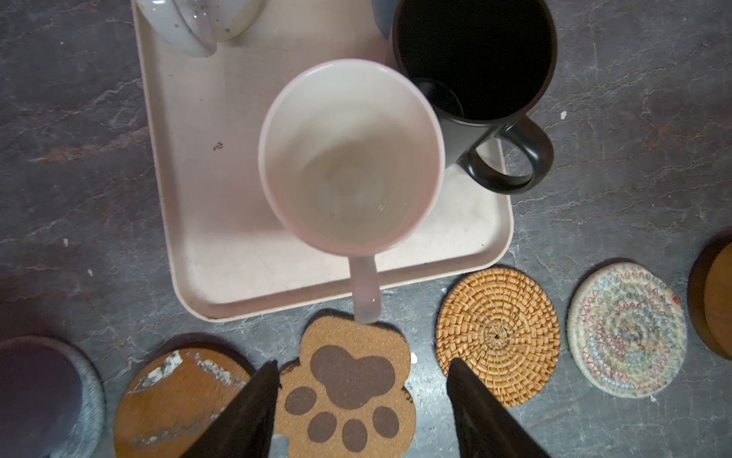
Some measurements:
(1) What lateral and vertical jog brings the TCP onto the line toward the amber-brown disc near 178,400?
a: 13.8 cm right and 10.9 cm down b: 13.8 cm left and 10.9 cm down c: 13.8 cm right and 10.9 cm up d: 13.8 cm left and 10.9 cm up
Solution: b
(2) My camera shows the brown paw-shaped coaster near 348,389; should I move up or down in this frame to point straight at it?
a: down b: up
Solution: a
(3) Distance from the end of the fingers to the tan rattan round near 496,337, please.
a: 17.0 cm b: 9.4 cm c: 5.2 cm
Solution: a
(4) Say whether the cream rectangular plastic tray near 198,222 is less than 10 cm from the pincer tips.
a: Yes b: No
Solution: b
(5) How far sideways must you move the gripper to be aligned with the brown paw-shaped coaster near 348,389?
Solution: 1.1 cm left
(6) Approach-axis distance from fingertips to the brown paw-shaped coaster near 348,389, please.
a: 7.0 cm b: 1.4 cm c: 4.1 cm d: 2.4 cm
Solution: a
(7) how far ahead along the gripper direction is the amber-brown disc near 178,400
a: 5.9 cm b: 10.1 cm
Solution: a
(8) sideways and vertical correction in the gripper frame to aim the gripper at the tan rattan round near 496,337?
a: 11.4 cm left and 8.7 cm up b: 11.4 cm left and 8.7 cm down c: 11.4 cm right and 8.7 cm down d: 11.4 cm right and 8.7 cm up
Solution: c
